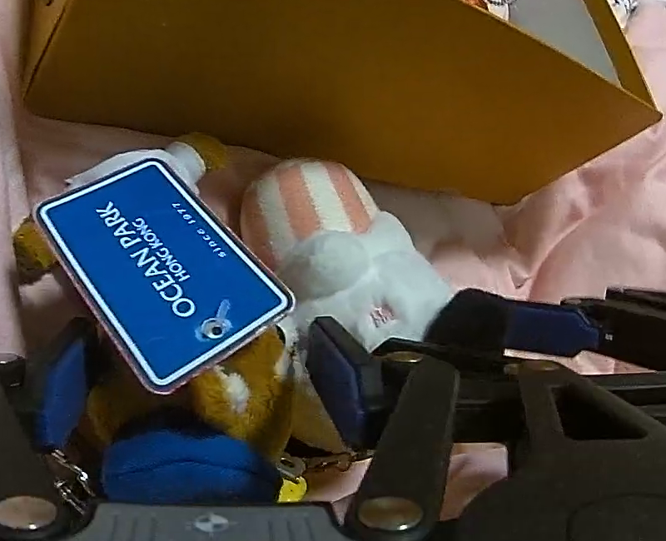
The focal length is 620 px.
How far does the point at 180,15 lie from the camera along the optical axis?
0.169 meters

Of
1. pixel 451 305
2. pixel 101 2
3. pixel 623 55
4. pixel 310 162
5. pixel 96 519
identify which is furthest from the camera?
pixel 623 55

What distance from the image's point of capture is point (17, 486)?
0.062 m

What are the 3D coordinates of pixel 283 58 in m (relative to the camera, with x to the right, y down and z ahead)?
(-0.015, -0.071, 0.199)

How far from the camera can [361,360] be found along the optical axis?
0.393 ft

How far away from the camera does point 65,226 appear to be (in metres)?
0.139

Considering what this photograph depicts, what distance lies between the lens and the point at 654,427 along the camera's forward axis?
0.078 m

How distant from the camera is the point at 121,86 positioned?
0.648ft

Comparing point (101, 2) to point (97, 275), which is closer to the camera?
point (97, 275)

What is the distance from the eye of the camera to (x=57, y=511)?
60mm

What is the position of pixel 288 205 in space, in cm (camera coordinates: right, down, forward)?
(-1.5, -2.2, 21.2)

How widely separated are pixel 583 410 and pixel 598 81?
20.3 centimetres

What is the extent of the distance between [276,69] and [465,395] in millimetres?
141

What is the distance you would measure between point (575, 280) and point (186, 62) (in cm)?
26.6

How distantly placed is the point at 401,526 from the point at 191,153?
0.528 feet

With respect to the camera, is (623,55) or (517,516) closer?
(517,516)

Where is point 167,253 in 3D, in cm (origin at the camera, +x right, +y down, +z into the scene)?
(-3.8, -0.4, 14.1)

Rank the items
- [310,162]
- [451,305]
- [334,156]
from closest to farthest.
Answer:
[451,305] < [310,162] < [334,156]

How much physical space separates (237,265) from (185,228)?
17 millimetres

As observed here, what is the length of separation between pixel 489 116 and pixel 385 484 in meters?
0.220

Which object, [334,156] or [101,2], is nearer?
[101,2]

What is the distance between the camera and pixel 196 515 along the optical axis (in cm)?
6.3

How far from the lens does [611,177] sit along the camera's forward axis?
37.5 centimetres
